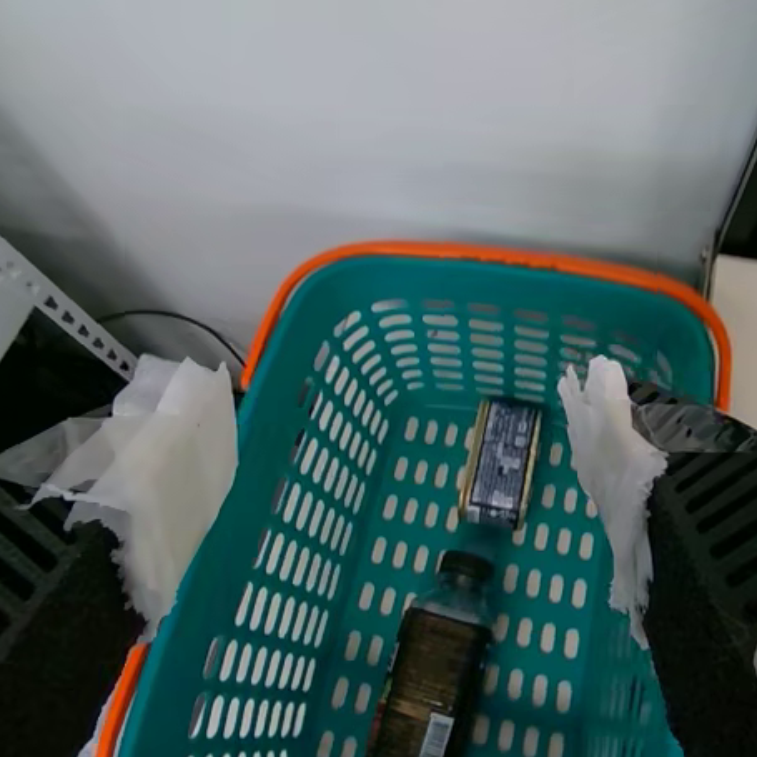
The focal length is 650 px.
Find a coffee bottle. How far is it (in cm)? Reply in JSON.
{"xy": [428, 697], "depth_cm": 41.9}
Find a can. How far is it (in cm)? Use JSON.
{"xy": [503, 463], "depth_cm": 49.9}
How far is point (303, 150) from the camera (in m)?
0.56
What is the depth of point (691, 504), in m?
0.09
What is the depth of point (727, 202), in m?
0.47
